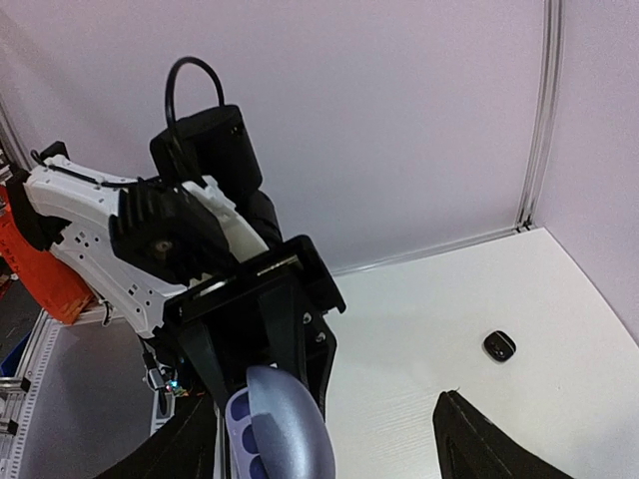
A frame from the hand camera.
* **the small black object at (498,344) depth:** 48 centimetres
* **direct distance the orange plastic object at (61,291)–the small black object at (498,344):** 92 centimetres
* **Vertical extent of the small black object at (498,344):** 2 centimetres
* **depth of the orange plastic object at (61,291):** 64 centimetres
